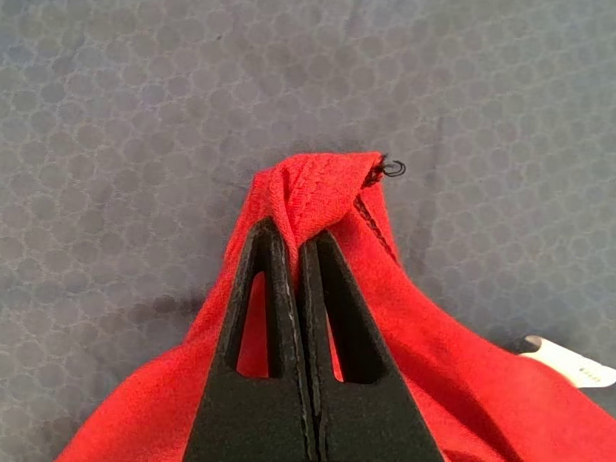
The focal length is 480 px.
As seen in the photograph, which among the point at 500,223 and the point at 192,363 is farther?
the point at 500,223

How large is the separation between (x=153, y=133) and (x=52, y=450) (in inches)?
3.64

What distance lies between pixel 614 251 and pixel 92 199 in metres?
0.164

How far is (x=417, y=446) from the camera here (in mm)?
75

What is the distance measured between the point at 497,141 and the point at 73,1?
0.133 metres

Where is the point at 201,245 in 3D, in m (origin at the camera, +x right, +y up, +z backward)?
(-0.031, -0.004, -0.135)

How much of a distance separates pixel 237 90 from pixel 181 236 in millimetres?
46

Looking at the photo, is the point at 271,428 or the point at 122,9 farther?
the point at 122,9

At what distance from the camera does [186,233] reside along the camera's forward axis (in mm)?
135

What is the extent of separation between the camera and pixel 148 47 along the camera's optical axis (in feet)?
0.441

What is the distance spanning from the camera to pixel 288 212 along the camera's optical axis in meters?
0.120

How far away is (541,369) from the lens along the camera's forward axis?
0.142 meters

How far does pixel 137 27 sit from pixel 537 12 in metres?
0.124

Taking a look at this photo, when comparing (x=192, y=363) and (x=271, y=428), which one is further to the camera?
(x=192, y=363)

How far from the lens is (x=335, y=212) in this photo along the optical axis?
0.123m

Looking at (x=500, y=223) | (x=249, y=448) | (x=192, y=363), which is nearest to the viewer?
(x=249, y=448)

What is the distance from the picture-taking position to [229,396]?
78 mm

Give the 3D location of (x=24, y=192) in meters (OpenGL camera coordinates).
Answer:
(-0.078, 0.011, -0.123)

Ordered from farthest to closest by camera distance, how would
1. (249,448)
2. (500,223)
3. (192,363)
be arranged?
(500,223) → (192,363) → (249,448)

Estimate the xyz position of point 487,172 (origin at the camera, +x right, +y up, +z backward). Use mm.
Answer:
(55, 18, -158)

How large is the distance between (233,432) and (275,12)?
0.392 ft

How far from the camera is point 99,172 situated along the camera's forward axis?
12.9 centimetres

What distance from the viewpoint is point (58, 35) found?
0.128 meters
